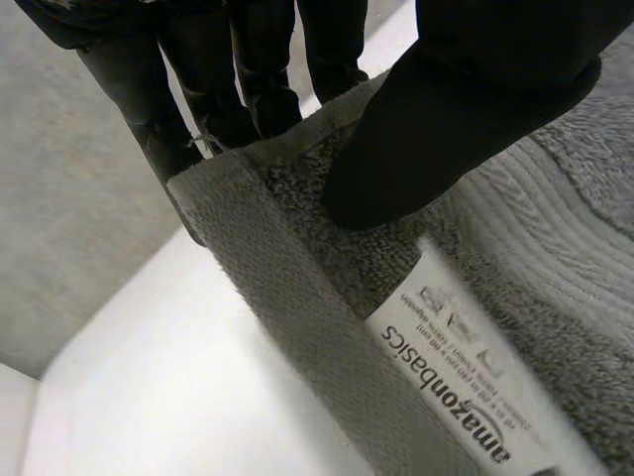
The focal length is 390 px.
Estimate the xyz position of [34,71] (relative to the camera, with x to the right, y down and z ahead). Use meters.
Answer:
(-0.343, -0.205, 0.466)

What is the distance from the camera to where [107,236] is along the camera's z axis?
547 millimetres

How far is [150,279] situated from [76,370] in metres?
0.138

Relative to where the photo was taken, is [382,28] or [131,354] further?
[382,28]

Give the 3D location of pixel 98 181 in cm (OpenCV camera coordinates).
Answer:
(-29.9, -8.1, 52.6)

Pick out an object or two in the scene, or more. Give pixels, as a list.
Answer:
- white sewn-in label [466,398]
- towel [297,297]

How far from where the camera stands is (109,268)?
1.828ft

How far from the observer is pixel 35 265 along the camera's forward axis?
0.512 metres

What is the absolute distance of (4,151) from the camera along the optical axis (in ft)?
1.541

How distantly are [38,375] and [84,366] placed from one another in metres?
0.131

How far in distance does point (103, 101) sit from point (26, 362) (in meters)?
0.370

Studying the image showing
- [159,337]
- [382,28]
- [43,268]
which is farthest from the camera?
[382,28]

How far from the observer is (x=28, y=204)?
49.3 cm

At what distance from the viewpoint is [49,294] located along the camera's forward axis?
527 millimetres

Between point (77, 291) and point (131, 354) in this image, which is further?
point (77, 291)

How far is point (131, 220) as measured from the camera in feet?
1.829

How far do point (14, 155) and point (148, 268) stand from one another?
0.696 ft

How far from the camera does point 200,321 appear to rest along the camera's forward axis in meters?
0.379
